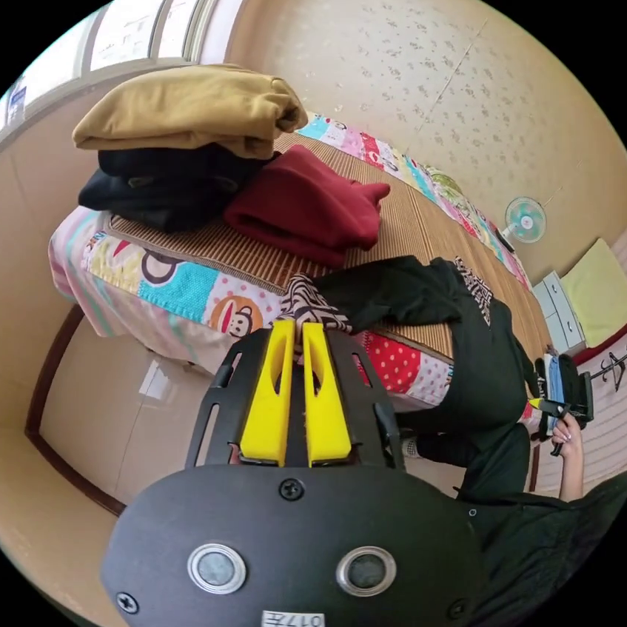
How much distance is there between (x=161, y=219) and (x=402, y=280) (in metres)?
0.488

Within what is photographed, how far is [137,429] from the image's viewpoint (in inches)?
25.71

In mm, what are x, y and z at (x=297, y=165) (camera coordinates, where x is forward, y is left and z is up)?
(414, 33, 341)

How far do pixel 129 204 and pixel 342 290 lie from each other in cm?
42.4

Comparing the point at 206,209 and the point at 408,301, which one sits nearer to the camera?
the point at 206,209

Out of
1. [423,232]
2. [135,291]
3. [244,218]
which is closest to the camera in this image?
[135,291]

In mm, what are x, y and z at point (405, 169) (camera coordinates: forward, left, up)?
(1184, -643, 997)

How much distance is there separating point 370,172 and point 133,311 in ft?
3.424

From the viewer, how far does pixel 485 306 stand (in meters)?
0.623

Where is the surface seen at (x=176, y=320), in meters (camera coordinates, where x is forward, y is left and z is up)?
(0.298, 0.225, -0.008)

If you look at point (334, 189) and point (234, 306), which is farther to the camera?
point (334, 189)

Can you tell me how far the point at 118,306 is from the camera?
295 millimetres

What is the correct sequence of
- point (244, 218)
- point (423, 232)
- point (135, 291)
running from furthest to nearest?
point (423, 232)
point (244, 218)
point (135, 291)

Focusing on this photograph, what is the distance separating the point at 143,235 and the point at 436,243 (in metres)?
0.893

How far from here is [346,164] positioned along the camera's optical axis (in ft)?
2.602

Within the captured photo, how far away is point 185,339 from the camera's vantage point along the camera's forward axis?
331 millimetres

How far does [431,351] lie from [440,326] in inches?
3.75

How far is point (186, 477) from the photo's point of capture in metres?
0.042

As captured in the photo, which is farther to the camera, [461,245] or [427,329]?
[461,245]

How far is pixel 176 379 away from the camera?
0.837m

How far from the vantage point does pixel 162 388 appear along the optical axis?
793 mm

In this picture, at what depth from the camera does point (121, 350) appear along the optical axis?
2.583 ft

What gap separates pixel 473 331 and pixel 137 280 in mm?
793
